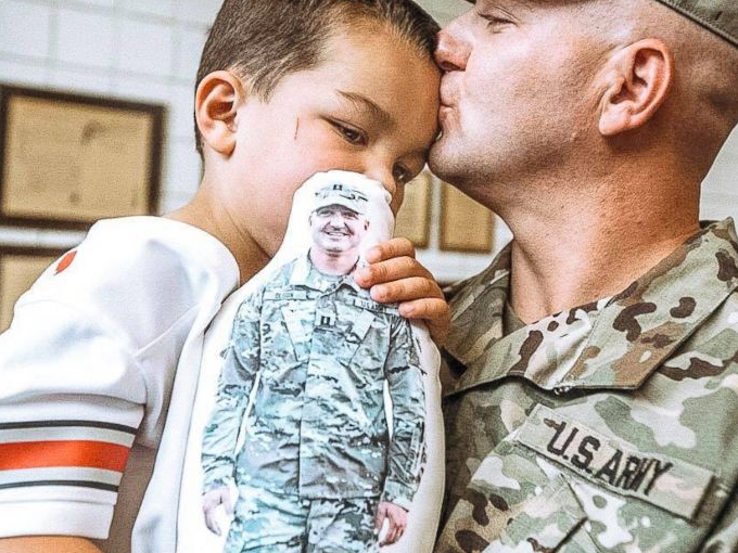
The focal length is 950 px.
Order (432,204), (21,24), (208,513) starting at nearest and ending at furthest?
(208,513) < (21,24) < (432,204)

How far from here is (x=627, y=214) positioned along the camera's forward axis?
120cm

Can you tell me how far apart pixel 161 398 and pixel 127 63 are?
1705 mm

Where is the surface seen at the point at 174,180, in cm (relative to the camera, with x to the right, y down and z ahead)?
(-51, -25, 250)

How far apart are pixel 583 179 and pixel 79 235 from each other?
154 cm

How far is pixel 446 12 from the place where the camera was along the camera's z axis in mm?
2844

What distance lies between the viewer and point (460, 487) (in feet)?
3.43

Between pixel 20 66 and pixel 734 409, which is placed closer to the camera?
pixel 734 409

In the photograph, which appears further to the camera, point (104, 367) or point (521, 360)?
point (521, 360)

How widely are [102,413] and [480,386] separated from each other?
46 centimetres

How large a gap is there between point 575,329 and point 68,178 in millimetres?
1614

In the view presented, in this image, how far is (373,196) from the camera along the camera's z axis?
0.93 meters

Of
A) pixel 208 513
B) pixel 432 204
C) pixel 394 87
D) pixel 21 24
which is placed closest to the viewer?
pixel 208 513

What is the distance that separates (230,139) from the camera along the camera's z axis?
109 cm

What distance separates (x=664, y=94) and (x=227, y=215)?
0.55 m

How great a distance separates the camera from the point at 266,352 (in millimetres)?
846

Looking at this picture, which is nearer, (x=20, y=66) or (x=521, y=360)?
(x=521, y=360)

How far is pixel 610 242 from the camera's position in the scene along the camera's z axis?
1.20 m

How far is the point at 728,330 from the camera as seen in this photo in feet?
3.35

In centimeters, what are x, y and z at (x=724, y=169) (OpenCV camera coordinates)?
(128, -38, 336)

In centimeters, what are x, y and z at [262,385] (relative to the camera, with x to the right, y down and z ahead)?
(-9, 9, 84)

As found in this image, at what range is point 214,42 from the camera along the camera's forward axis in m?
1.18

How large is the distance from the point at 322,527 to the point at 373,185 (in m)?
0.33
